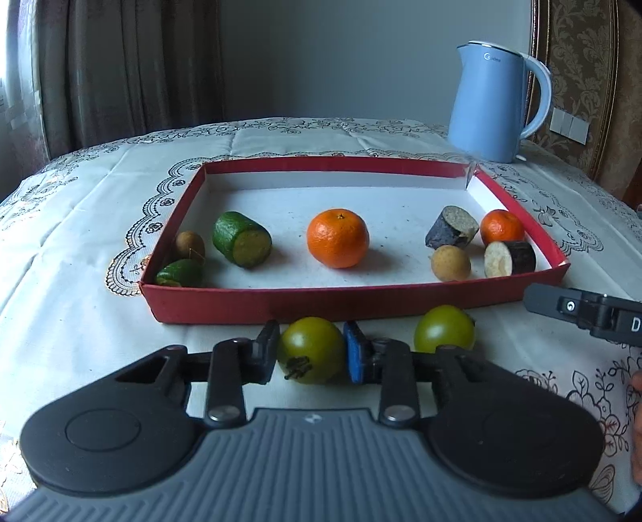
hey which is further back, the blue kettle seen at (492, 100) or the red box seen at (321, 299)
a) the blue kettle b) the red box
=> a)
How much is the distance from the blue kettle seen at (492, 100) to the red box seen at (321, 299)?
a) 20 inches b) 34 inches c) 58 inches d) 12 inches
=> a)
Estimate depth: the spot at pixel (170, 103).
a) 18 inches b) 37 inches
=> b)
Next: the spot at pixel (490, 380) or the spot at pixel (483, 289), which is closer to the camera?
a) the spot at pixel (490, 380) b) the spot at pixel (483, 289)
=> a)
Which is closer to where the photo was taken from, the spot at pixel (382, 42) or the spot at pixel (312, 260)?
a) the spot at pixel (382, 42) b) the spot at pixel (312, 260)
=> b)
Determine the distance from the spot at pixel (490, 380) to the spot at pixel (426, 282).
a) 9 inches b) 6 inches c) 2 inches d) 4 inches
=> b)
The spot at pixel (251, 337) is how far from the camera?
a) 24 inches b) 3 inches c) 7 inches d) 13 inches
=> c)
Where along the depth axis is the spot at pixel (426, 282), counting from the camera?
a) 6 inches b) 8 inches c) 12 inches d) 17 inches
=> b)
